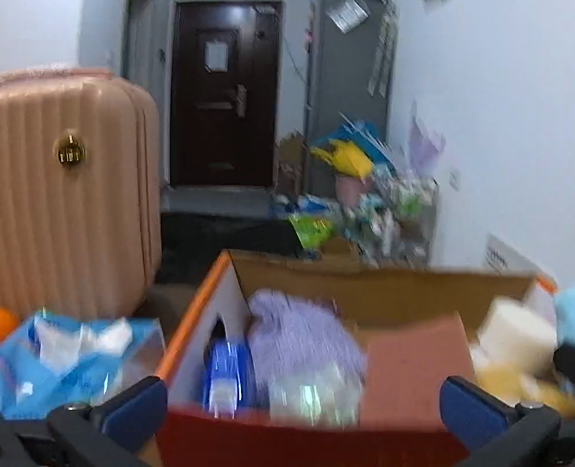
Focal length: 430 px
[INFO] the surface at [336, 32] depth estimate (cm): 270.8
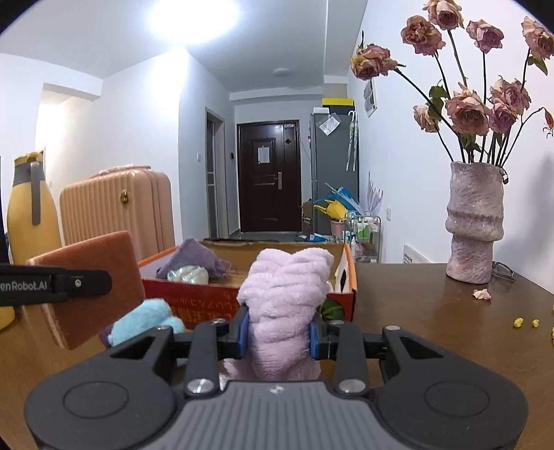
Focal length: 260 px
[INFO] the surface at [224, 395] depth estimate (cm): 5.2
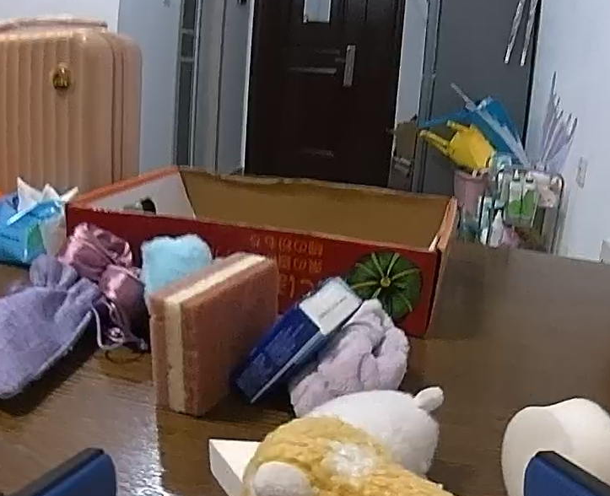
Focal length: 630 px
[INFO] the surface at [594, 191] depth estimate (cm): 174.3
